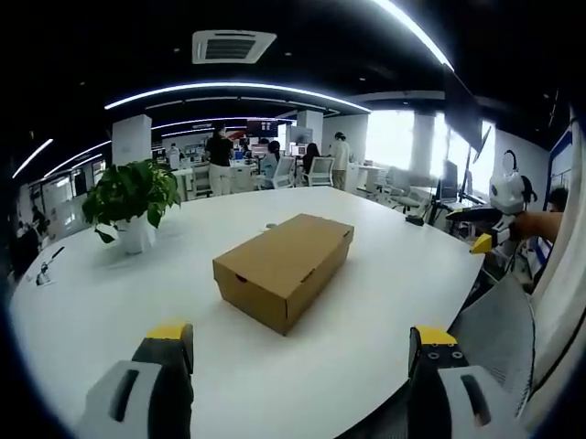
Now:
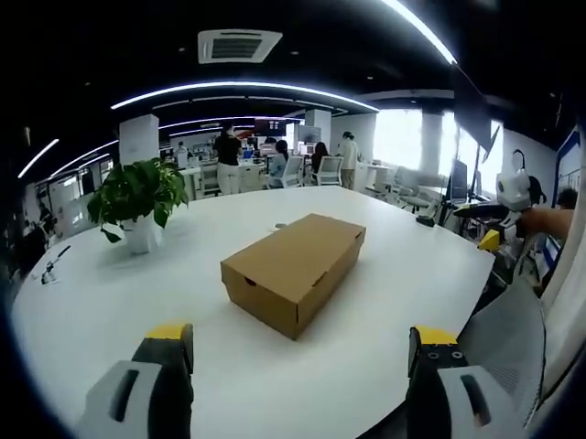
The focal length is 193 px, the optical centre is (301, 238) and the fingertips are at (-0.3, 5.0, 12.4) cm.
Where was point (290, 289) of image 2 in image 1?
[279, 285]
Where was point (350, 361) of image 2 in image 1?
[339, 357]
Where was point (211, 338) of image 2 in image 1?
[206, 336]
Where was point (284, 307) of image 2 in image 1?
[274, 303]
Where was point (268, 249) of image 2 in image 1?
[259, 248]
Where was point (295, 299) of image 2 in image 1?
[284, 294]
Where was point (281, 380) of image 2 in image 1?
[273, 375]
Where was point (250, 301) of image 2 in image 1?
[241, 297]
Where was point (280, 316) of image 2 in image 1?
[270, 312]
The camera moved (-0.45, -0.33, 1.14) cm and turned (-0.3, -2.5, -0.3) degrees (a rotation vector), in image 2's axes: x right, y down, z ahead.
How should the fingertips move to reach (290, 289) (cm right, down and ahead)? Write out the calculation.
In image 1: (279, 285)
Lens distortion: small
Without the rotation = (279, 285) rotated by (0.3, 2.5, 0.3) degrees = (287, 284)
Parallax in y = 284 − 289 = -5 px, too small to triangulate
Estimated depth ≈ 25.2 cm
Right of the camera ≈ -1.6 cm
Down from the camera ≈ 6.9 cm
From the fingertips = (right, down, depth) − fingertips = (-1.6, 6.9, 25.2) − (-0.3, 5.0, 12.4) = (-1.3, 1.9, 12.8) cm
If I closed now, would that point be between the fingertips? no
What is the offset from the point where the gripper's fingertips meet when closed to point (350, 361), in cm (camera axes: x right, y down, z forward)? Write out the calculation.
In image 1: (339, 357)
Lens distortion: too large to triangulate
Estimated depth ≈ 23.6 cm
Right of the camera ≈ 7.1 cm
Down from the camera ≈ 18.1 cm
From the fingertips = (right, down, depth) − fingertips = (7.1, 18.1, 23.6) − (-0.3, 5.0, 12.4) = (7.4, 13.1, 11.2) cm
If I closed now, would that point be between the fingertips? no
